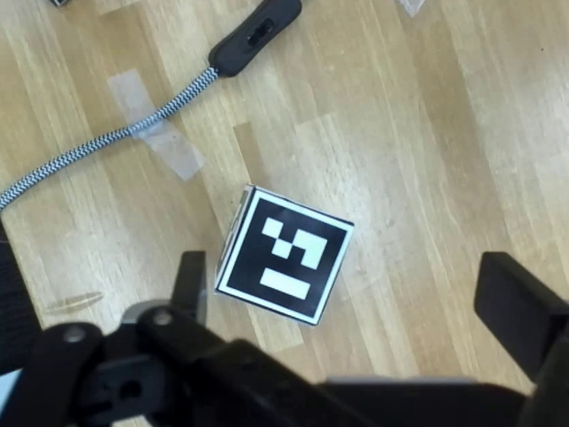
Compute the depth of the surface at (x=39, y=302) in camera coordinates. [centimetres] Looks like 28.3 centimetres.
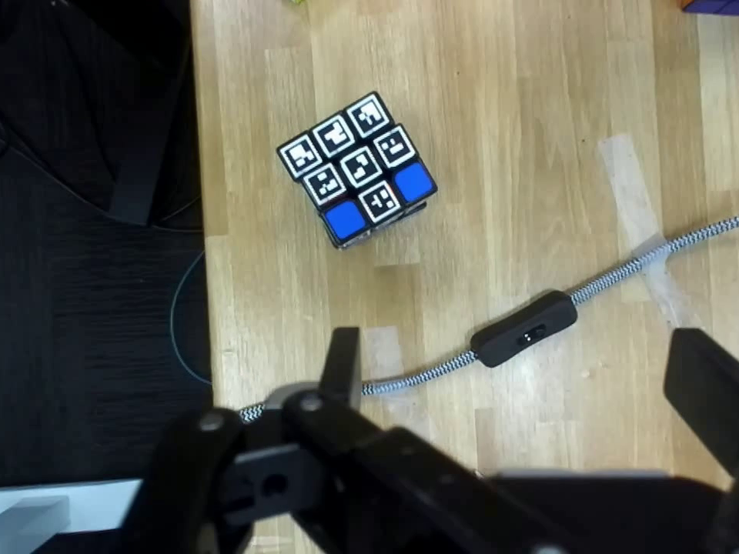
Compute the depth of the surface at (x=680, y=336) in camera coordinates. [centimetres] Looks like 14.6 centimetres.
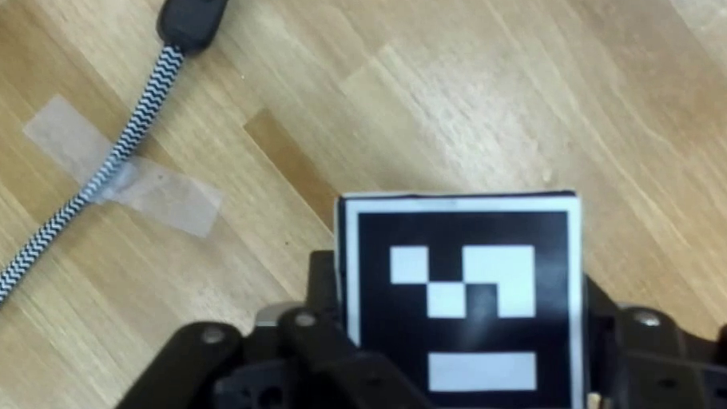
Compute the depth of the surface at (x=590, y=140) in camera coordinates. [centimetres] Looks like 20.9 centimetres.
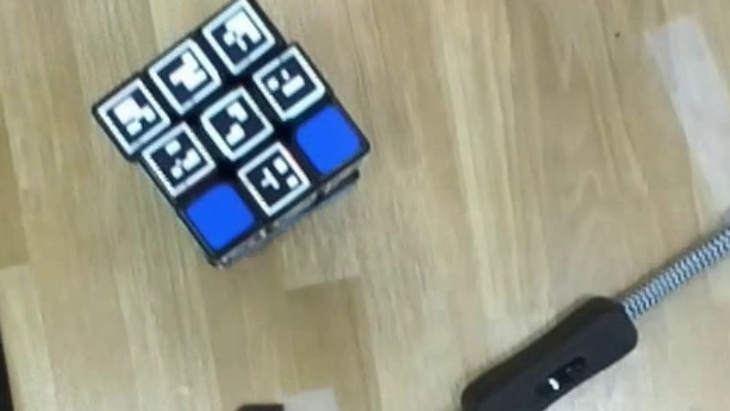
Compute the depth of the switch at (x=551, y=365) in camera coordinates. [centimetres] Looks like 31.8 centimetres.
